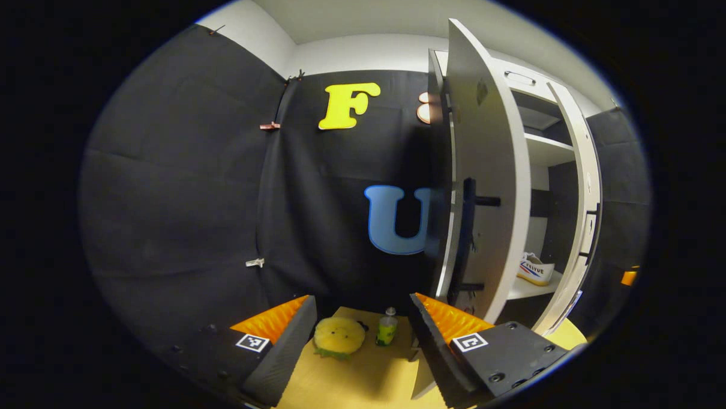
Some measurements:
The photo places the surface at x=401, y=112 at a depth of 757 mm.
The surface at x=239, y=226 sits 646 mm from the camera.
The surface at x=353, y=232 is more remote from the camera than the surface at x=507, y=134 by 659 mm.
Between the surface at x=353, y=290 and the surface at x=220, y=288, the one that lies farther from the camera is the surface at x=353, y=290.
